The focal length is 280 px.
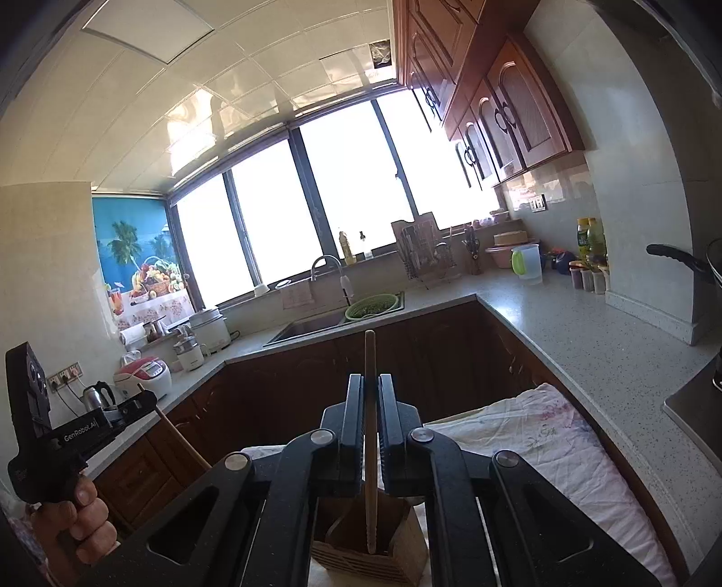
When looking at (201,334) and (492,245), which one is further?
(201,334)

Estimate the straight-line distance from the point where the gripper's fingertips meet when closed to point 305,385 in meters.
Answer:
1.400

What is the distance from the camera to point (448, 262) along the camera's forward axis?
153.9cm

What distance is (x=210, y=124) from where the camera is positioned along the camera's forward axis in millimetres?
1359

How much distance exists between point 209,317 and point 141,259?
79.2 centimetres

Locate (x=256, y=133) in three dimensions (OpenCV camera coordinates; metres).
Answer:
(-0.893, -1.420, 1.788)

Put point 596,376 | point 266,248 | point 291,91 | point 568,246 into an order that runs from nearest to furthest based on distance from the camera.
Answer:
point 596,376 < point 568,246 < point 291,91 < point 266,248

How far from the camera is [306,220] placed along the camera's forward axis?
1962mm

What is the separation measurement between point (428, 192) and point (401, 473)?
6.503 ft

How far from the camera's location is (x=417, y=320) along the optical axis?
1270 mm

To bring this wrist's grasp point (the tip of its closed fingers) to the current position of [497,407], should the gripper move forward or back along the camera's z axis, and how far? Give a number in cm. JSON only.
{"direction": "forward", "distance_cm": 37.5}

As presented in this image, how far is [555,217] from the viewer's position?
1.112 m

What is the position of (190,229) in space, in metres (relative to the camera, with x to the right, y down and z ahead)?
(-1.593, -0.725, 2.069)

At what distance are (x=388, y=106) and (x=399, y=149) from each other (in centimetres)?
37.6

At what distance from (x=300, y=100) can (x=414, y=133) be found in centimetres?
86.4

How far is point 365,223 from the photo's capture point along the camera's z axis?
1901 millimetres

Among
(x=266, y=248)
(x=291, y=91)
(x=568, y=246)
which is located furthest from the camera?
(x=266, y=248)

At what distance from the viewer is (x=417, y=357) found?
131.7 centimetres

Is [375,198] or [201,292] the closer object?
[375,198]

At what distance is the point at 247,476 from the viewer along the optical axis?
0.061 m

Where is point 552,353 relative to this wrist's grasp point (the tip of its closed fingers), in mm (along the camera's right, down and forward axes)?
(419, 62, 395)

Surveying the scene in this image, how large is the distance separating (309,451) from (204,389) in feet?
4.912

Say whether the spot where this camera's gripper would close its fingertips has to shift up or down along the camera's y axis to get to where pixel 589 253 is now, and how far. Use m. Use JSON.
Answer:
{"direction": "up", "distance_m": 0.256}

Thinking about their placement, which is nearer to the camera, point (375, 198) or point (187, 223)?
point (375, 198)

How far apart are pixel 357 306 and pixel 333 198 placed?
2.806 feet

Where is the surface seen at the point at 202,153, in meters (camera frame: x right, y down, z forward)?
(-1.346, -1.282, 1.725)

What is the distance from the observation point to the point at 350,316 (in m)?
1.499
